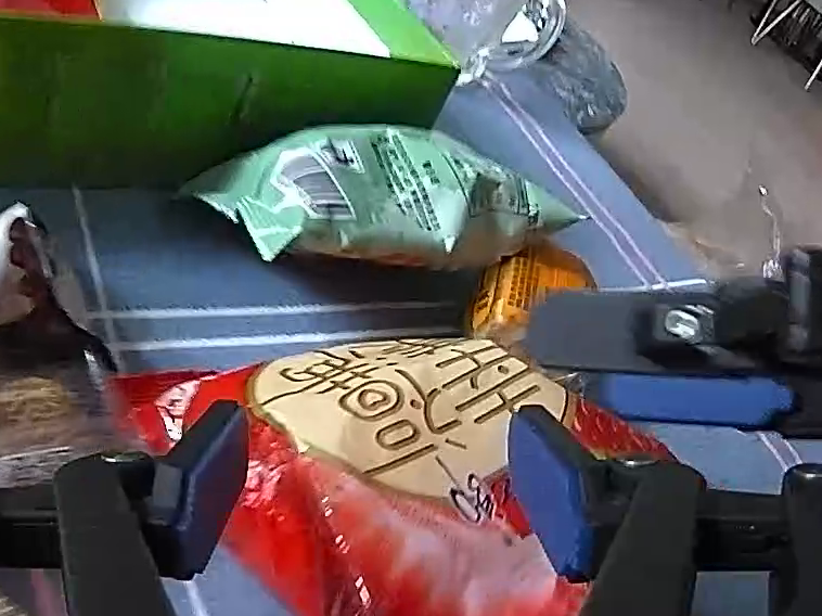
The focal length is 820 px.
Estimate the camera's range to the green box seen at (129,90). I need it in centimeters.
around 26.6 centimeters
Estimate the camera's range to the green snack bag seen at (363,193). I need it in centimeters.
around 26.7 centimeters
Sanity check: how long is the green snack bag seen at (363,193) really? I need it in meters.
around 0.140 meters
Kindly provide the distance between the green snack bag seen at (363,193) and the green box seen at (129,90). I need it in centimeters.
around 8.7 centimeters
